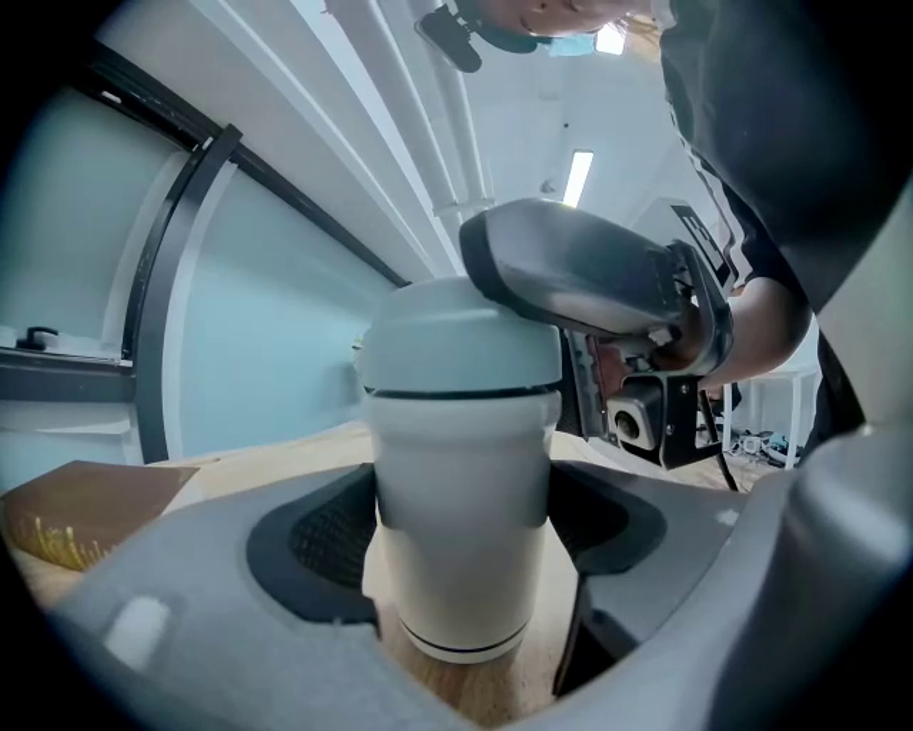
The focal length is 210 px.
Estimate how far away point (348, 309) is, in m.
1.26
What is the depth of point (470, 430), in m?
0.06
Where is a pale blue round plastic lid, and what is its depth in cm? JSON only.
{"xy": [435, 336], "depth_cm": 5.6}
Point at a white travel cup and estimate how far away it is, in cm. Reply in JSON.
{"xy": [461, 377], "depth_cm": 5.6}
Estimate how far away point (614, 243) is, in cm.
4.8
